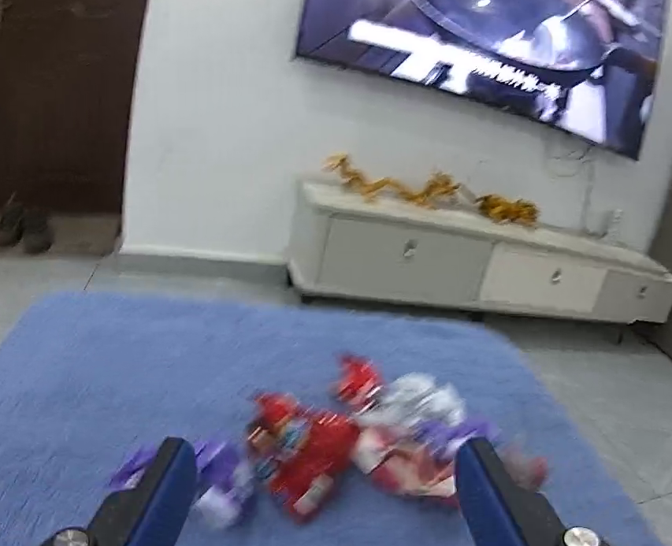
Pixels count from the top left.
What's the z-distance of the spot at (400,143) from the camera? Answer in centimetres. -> 165.3 centimetres
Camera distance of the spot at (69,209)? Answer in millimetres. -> 2041 millimetres
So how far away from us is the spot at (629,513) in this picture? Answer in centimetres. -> 32.5 centimetres
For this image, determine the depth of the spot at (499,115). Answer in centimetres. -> 169.1 centimetres
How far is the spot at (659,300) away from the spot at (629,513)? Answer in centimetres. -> 202.9 centimetres
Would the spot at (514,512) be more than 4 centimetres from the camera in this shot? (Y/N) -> Y
